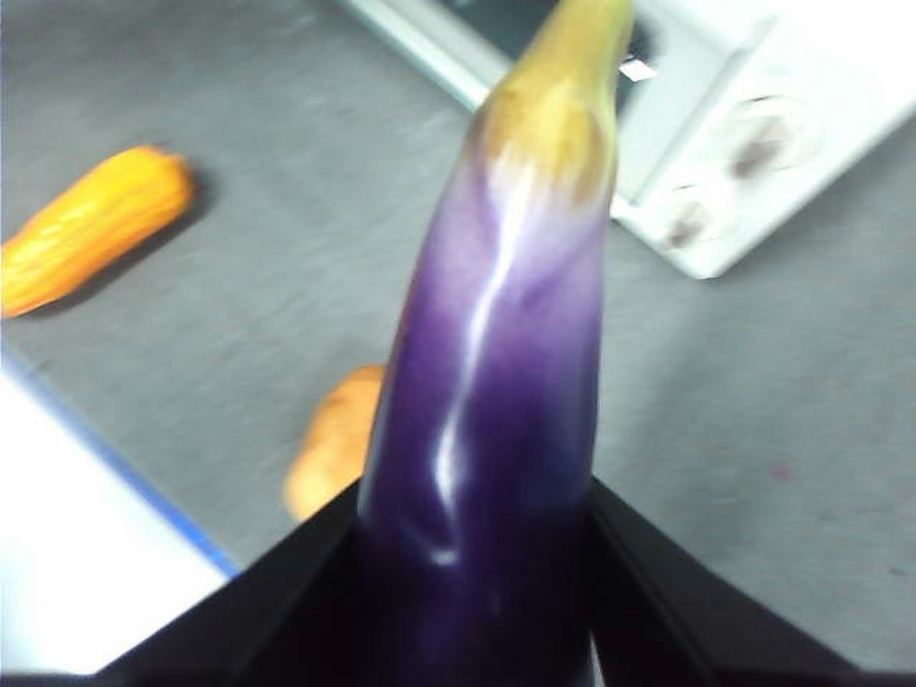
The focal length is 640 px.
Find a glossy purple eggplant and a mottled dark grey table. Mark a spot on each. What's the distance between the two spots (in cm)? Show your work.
Glossy purple eggplant: at (494, 388), depth ≈ 8.2 cm
Mottled dark grey table: at (802, 431), depth ≈ 41.4 cm
Offset across the image ≈ 21.5 cm
Depth offset = 41.4 - 8.2 = 33.2 cm
Distance = √(offset across the image² + depth offset²) = √(21.5² + 33.2²) = 39.6 cm
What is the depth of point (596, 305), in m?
0.090
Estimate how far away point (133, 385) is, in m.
0.380
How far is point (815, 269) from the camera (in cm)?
44.8
